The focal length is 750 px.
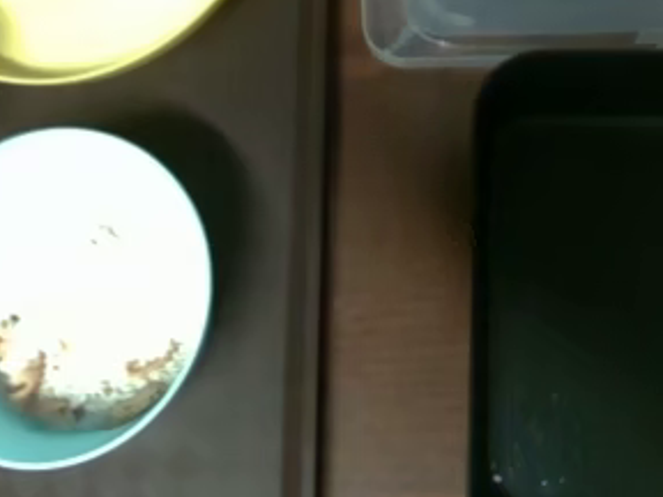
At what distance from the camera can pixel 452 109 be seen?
30.5cm

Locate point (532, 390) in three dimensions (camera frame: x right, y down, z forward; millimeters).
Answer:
(73, 51, 279)

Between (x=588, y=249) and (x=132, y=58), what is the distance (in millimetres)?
200

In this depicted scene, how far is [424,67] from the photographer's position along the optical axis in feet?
1.01

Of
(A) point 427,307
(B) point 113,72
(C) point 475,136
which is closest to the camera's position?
(C) point 475,136

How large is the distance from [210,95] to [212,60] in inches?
0.64

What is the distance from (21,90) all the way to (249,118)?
0.11 metres

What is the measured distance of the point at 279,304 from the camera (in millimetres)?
295

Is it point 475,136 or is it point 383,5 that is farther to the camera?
point 383,5

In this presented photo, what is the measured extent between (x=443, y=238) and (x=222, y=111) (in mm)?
106

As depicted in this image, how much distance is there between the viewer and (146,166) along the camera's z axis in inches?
10.26

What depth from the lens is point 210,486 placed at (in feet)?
0.93

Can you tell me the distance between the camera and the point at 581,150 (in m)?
0.29

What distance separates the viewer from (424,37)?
310mm

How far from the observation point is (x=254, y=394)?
11.37 inches

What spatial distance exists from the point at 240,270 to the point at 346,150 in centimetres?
6.5

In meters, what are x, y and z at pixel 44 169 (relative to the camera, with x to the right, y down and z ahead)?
(-0.112, -0.031, 0.285)

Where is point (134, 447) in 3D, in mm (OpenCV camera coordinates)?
(-77, 77, 289)

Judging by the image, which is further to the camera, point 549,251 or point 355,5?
point 355,5

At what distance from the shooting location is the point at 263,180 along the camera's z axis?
305 mm

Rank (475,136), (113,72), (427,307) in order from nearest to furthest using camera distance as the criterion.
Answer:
1. (475,136)
2. (427,307)
3. (113,72)

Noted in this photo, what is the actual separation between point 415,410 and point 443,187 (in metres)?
0.09

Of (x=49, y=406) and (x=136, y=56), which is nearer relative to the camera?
(x=49, y=406)
